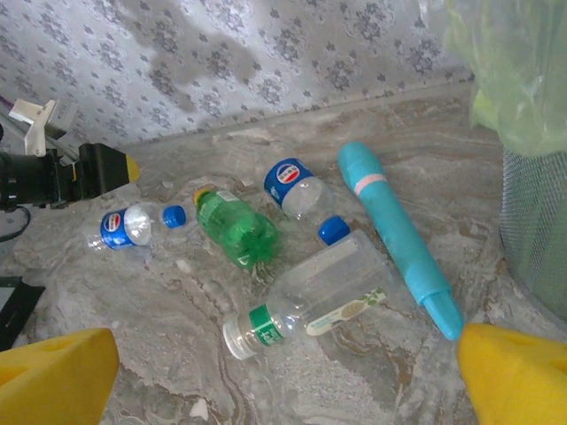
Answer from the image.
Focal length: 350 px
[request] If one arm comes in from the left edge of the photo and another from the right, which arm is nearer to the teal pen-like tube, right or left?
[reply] Right.
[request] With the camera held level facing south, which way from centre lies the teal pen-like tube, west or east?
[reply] West.
